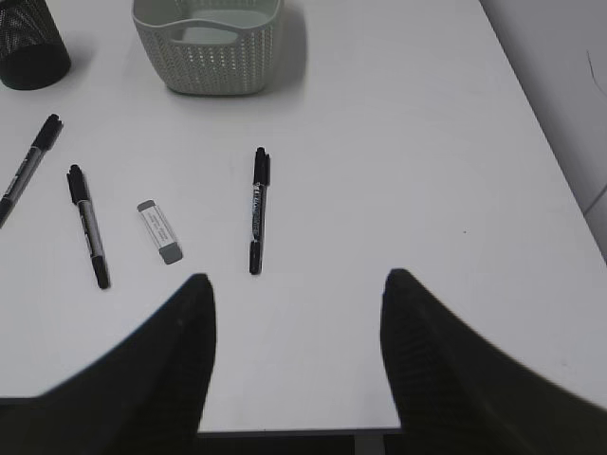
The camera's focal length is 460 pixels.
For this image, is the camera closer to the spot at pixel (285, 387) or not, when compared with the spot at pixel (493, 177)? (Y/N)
Y
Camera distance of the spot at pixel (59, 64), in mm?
Seen from the camera, the spot at pixel (59, 64) lies at a depth of 522 mm.
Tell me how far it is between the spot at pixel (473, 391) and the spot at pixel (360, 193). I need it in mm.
The distance of the spot at pixel (473, 391) from the spot at pixel (360, 193) is about 365 mm.
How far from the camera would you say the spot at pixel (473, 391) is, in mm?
The estimated depth of the spot at pixel (473, 391) from the camera is 70 mm.
